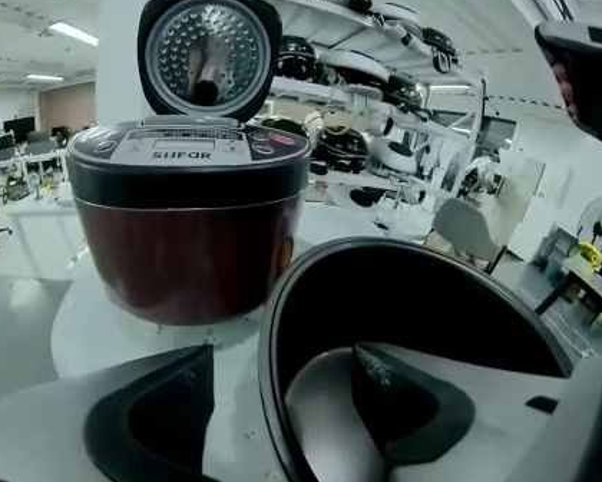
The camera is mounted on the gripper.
Locate a dark red rice cooker with one point. Don't guess: give "n/a" if it isn't shown. Answer: (182,223)
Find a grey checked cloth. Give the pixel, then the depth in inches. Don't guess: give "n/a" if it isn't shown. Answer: n/a
